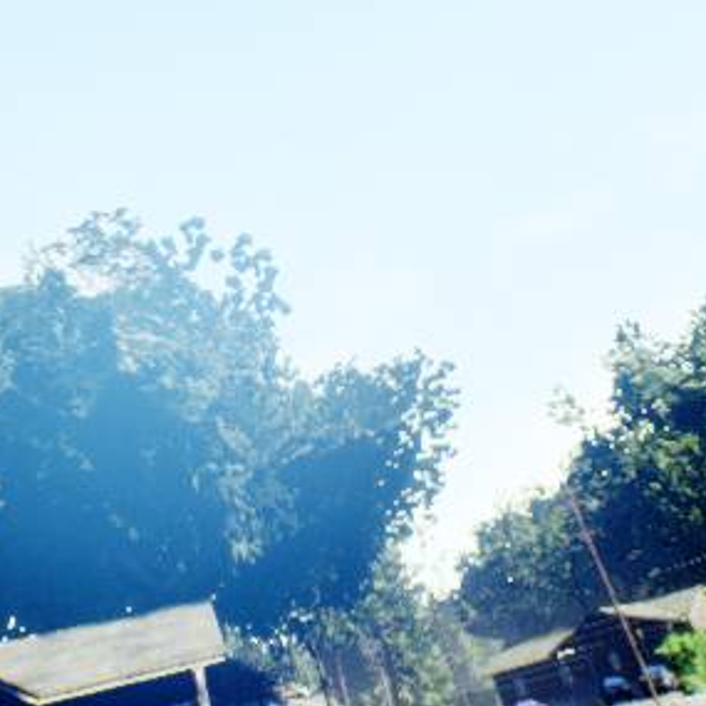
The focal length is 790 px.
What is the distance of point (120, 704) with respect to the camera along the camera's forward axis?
2420cm

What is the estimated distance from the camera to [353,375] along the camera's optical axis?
97.1 feet

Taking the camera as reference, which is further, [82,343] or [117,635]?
[82,343]

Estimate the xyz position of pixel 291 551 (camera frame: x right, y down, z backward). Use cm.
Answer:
(-253, 718, -3010)

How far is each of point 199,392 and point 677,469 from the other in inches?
2042

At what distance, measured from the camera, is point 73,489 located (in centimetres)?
2504

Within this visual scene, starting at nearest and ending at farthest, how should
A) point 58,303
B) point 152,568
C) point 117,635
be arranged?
point 117,635 → point 58,303 → point 152,568

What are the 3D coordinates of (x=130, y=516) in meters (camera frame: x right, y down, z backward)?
(-7.57, 5.35, -26.28)

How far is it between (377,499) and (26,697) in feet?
51.5

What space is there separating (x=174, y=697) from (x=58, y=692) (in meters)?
8.85

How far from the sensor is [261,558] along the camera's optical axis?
99.3 feet

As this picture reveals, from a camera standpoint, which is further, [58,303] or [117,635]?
[58,303]

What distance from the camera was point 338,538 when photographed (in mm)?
31505

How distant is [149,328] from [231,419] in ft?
21.4

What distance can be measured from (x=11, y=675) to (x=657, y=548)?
250 feet

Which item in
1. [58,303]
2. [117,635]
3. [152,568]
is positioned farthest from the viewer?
[152,568]

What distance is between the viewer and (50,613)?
3170cm

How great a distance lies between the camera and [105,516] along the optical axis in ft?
82.0

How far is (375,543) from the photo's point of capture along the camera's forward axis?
31.2 meters

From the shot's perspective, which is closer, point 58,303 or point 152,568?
point 58,303

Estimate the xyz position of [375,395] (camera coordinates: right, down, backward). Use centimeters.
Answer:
(57, 139, -2899)

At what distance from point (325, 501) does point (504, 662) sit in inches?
2441

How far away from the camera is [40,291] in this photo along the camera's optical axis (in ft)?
90.6
